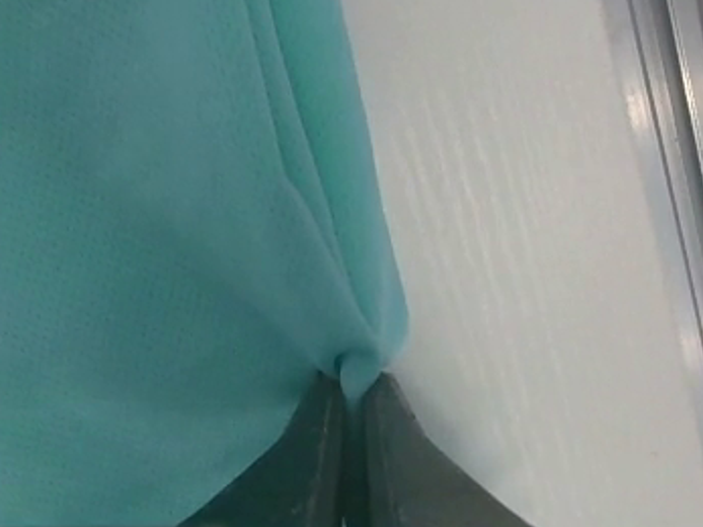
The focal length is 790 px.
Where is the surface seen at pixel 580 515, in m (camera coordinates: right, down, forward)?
(0.079, 0.086, 0.263)

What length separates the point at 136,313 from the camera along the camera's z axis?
17.5 centimetres

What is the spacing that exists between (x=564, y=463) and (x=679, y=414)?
0.04m

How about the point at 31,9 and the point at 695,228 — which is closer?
the point at 31,9

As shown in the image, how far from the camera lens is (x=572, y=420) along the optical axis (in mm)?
255

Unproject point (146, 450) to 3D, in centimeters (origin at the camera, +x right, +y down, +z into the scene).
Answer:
(-4.7, 4.3, 18.0)

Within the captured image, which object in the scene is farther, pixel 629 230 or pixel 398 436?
pixel 629 230

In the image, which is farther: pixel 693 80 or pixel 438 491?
pixel 693 80

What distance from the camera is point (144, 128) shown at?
16.5 cm

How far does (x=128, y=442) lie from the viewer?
0.18 metres

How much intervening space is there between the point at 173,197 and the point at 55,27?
41 mm

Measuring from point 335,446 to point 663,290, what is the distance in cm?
17.9

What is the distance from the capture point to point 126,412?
0.18 m

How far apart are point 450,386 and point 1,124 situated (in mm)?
147

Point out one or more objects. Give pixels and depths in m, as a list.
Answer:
- cloth [15,189]: 0.166 m
- metal rail [683,189]: 0.234 m

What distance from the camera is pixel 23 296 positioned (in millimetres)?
170

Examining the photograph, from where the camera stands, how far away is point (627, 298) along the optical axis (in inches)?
9.87

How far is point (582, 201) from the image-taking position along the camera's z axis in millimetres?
241
